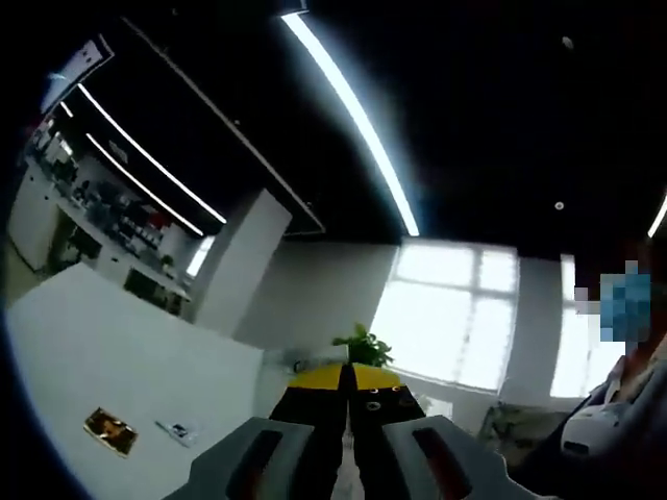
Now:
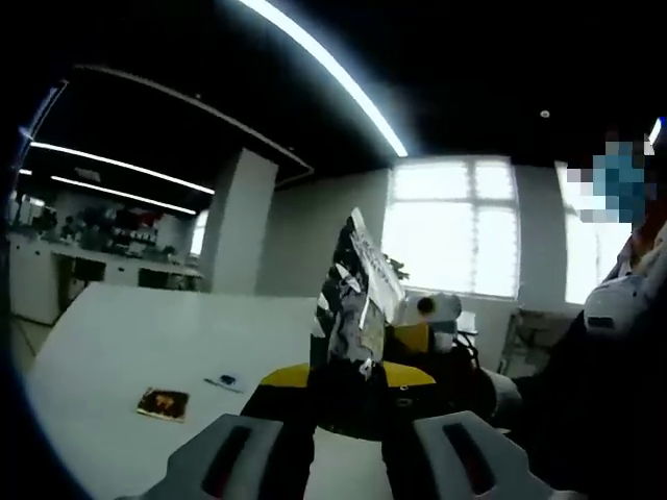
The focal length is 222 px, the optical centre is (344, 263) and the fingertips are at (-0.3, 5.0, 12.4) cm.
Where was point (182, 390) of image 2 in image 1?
[131, 424]
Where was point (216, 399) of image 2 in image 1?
[164, 447]
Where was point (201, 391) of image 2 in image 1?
[149, 433]
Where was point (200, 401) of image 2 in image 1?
[147, 444]
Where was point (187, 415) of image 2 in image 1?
[131, 453]
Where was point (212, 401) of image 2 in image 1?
[159, 447]
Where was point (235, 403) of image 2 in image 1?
[182, 457]
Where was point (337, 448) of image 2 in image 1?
out of view
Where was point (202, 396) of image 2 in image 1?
[150, 439]
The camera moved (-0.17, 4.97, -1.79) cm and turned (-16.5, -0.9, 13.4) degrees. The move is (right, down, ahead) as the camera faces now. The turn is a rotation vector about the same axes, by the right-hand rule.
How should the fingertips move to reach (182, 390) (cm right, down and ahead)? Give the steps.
In image 1: (131, 424)
Lens distortion: too large to triangulate
Depth ≈ 19.9 cm
Right of the camera ≈ -21.4 cm
Down from the camera ≈ 16.9 cm
Offset = (right, down, depth) - fingertips = (-21.4, 16.9, 19.9) - (-0.3, 5.0, 12.4) = (-21.1, 11.9, 7.5) cm
Would the fingertips close on that exact spot? no
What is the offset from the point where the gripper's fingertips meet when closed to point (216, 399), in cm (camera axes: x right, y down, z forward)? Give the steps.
In image 1: (164, 447)
Lens distortion: too large to triangulate
Depth ≈ 21.1 cm
Right of the camera ≈ -16.5 cm
Down from the camera ≈ 17.6 cm
Offset = (right, down, depth) - fingertips = (-16.5, 17.6, 21.1) - (-0.3, 5.0, 12.4) = (-16.2, 12.6, 8.7) cm
Would the fingertips close on that exact spot? no
